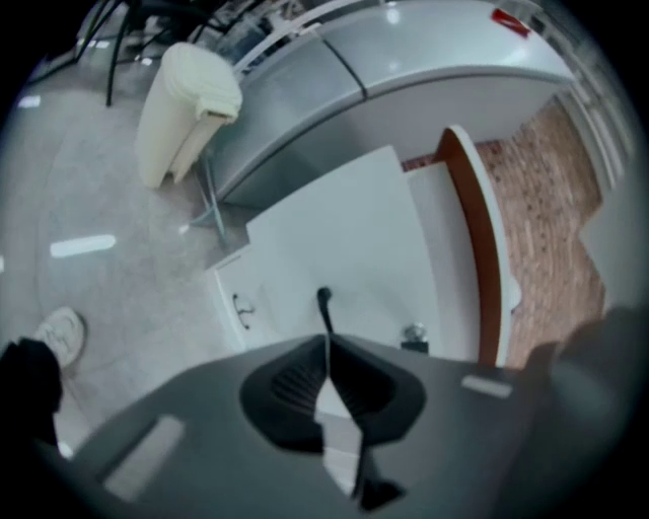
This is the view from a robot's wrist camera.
### Estimate the camera's range to the handle seen at x=239, y=312. Give it in centimeters.
40.2

### The spot at x=234, y=344 and the handle seen at x=239, y=312: distance (centimeters)?
18.5

### Tell me how far into the scene the spot at x=415, y=191 sits, measured from the camera. Give it in centimeters.
17.7

### Please tell me the depth of the spot at x=327, y=154 as seen from the camera. Give it in centimeters.
49.7

